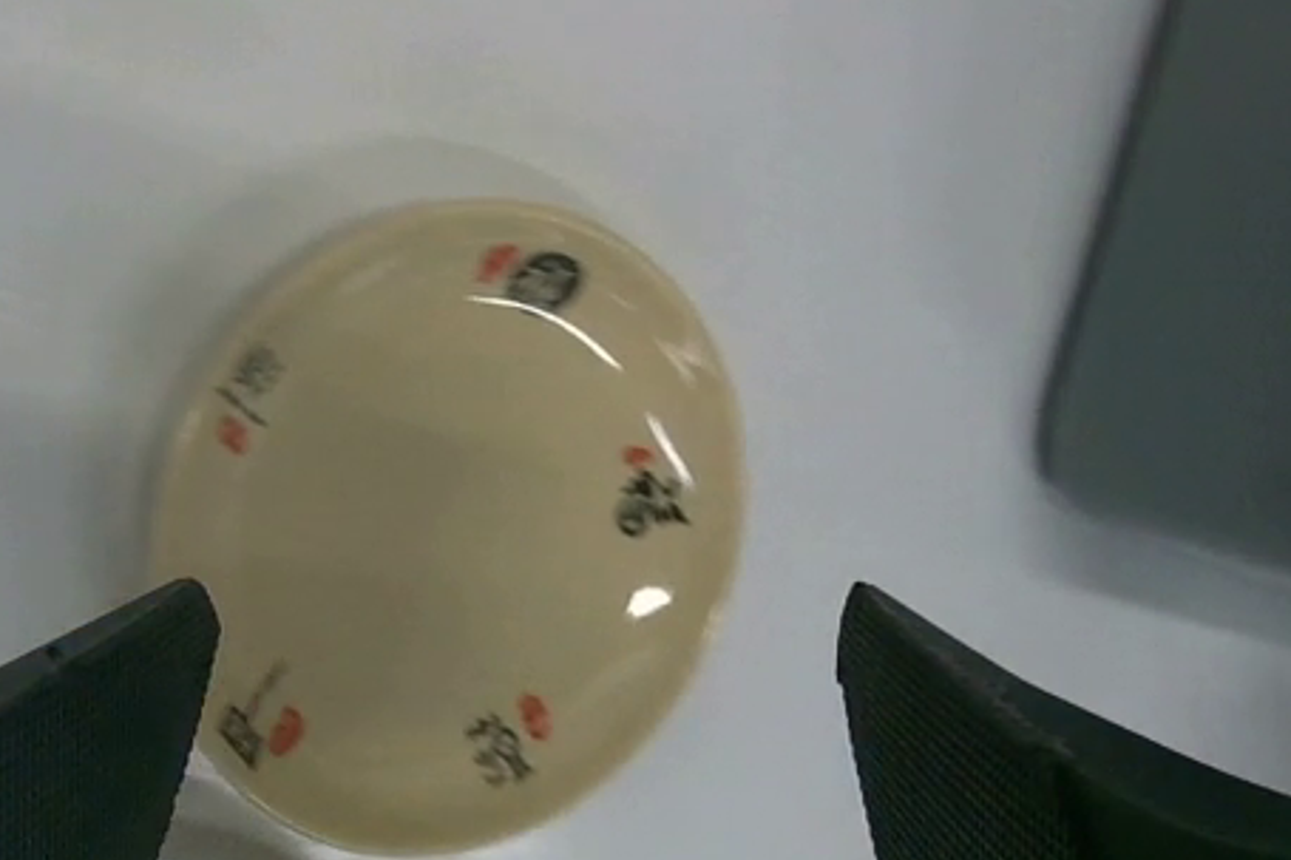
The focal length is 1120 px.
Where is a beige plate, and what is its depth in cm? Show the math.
Pixel: (455, 469)
Edge pixels: (316, 835), (573, 217)
Size in pixels = sqrt((573 - 316)^2 + (835 - 217)^2) = 669 px
Real size: about 15.0 cm
Depth = focal length * real size / size in pixels = 1120 * 15.0 / 669 = 25.1 cm
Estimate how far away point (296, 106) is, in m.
0.226
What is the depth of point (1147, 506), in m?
0.354
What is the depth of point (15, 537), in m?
0.212
